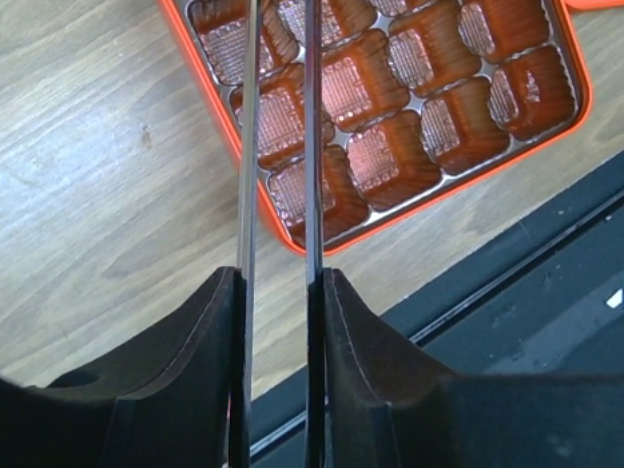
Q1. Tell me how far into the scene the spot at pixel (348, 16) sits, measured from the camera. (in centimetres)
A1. 27.9

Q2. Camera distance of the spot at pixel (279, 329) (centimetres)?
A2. 31.6

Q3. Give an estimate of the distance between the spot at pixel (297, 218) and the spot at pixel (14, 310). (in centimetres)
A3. 16.3

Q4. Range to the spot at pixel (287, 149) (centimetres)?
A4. 29.1

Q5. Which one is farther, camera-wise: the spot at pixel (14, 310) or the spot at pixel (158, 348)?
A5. spot at pixel (14, 310)

